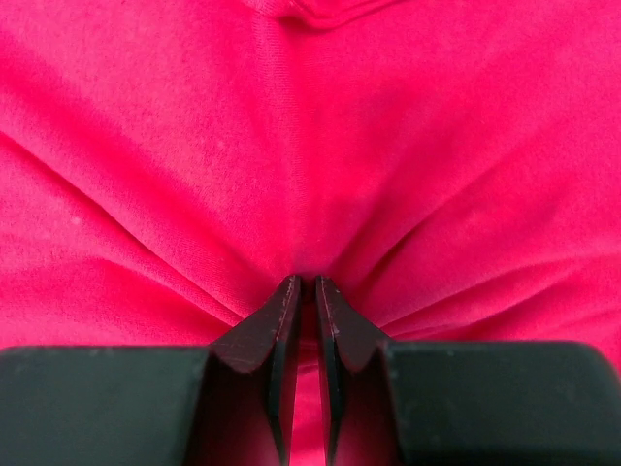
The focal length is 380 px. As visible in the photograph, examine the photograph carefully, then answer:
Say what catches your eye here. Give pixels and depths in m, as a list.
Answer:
- cloth (195, 147): 0.127 m

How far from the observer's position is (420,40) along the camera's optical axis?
0.123 metres

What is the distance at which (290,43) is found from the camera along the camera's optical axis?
119mm

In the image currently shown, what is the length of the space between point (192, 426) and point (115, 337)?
135mm

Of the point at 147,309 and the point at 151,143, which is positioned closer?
the point at 151,143

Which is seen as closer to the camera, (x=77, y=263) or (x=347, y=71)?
(x=347, y=71)

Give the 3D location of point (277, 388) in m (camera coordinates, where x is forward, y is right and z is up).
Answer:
(0.075, -0.006, -0.031)

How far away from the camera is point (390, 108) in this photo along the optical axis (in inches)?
4.94

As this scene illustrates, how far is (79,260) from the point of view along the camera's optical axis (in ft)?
0.470

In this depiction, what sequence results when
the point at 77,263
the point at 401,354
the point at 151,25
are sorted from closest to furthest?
the point at 401,354 → the point at 151,25 → the point at 77,263

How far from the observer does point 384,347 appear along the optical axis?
35 millimetres

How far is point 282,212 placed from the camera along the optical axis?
0.441 feet

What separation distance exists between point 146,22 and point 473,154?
114 millimetres

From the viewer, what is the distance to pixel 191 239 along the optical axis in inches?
5.35

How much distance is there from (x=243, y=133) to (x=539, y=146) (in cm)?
10.2

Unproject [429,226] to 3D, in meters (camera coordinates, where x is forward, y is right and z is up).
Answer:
(0.139, 0.044, 0.002)

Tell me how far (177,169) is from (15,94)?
2.16 inches

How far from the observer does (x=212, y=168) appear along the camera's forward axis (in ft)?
0.422
